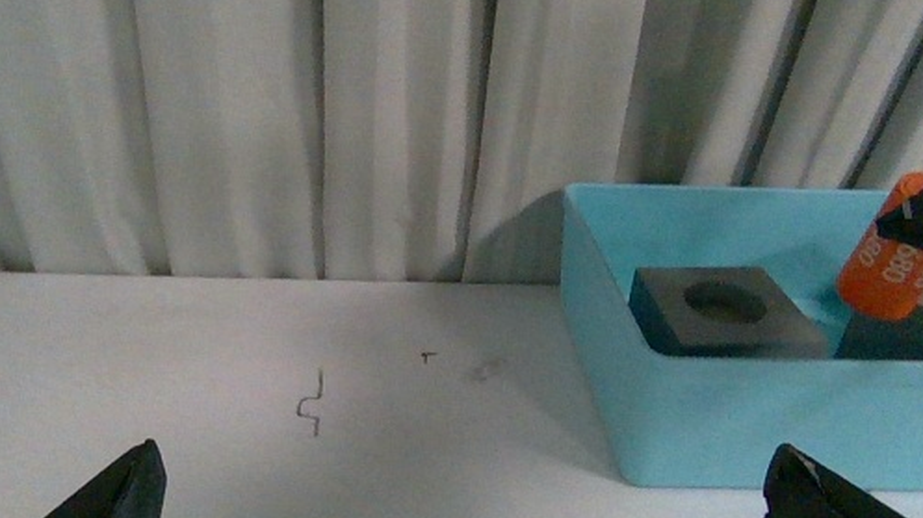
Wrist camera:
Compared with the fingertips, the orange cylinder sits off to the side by 0.286 metres right.
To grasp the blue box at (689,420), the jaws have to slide right.
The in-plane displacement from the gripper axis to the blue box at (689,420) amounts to 0.162 metres right and 0.194 metres down.
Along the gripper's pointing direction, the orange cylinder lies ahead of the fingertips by 0.300 metres.
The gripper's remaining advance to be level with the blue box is 0.243 metres.
